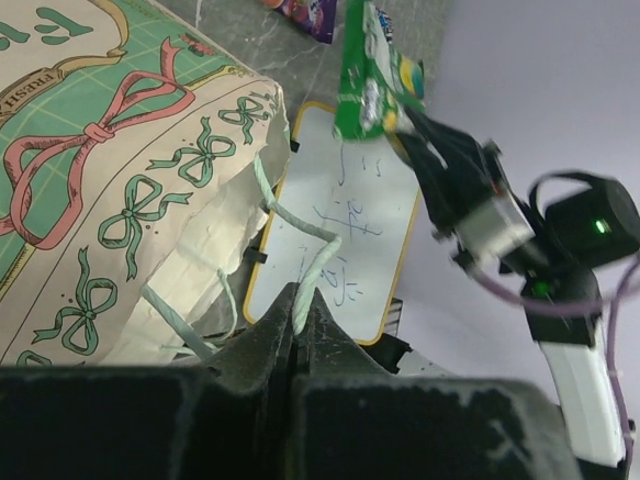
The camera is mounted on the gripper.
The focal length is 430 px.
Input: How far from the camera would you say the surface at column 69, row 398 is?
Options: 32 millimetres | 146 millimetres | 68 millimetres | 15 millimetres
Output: 32 millimetres
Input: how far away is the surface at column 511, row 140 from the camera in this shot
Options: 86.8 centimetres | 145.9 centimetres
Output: 86.8 centimetres
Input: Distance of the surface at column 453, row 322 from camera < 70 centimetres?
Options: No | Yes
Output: No
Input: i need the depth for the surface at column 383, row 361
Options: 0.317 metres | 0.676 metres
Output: 0.676 metres
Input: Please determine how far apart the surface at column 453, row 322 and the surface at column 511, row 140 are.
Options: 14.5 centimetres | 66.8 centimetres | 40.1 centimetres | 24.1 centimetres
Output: 40.1 centimetres
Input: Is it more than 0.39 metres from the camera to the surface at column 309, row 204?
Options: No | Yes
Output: Yes
